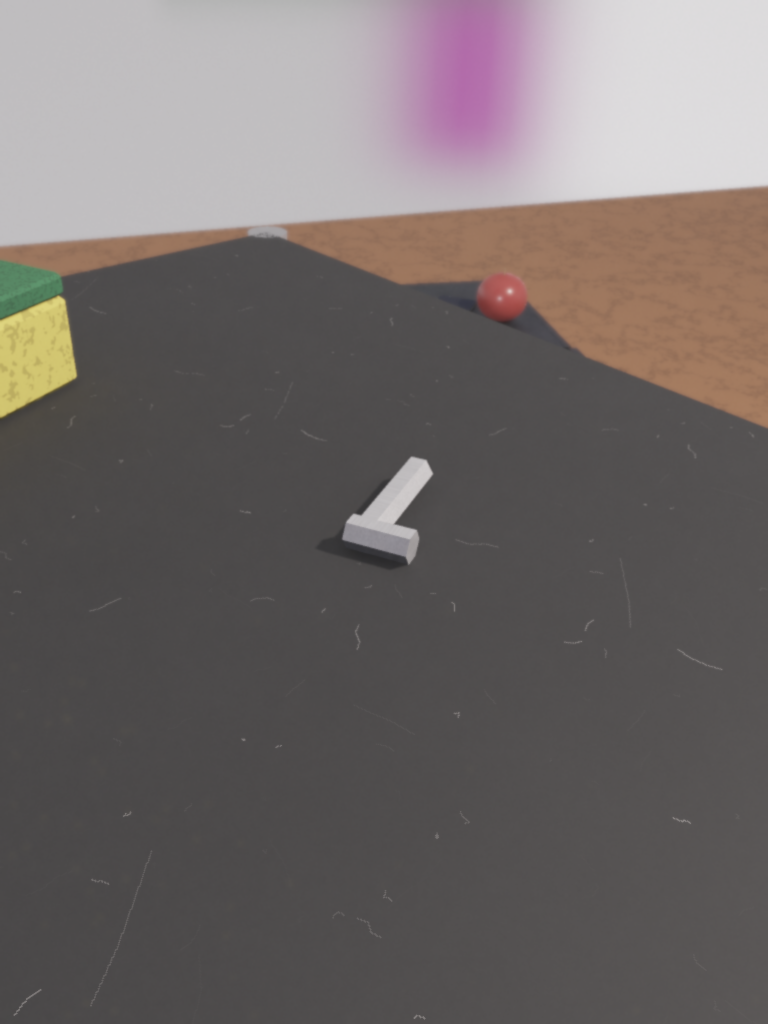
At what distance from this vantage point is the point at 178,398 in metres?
0.268

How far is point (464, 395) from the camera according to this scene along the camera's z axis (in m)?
0.275

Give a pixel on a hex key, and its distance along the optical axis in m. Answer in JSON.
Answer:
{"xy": [385, 513], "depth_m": 0.210}

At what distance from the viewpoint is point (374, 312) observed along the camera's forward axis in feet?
1.078

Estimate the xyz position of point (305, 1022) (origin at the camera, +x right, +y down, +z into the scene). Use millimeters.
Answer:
(-10, 64, 120)

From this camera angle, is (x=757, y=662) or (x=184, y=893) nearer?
(x=184, y=893)

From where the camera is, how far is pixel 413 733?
0.163m

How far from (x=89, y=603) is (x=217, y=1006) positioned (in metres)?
0.090

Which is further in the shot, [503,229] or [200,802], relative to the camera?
[503,229]

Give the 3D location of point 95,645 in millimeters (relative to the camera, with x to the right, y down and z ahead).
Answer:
(-54, 25, 179)

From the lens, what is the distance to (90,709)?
0.165 m

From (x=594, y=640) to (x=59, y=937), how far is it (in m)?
0.106

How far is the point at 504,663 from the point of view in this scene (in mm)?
178

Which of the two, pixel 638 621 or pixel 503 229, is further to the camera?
pixel 503 229

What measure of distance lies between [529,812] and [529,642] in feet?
0.135

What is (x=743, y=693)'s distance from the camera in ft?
0.569

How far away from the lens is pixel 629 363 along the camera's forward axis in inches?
135.94
